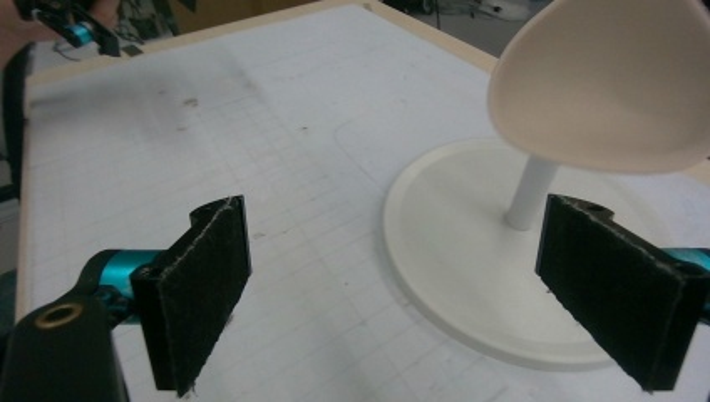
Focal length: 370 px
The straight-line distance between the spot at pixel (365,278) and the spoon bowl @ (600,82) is 0.182 m.
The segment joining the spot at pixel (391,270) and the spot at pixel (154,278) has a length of 0.211 m.
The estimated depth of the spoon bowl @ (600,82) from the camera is 0.192 m.
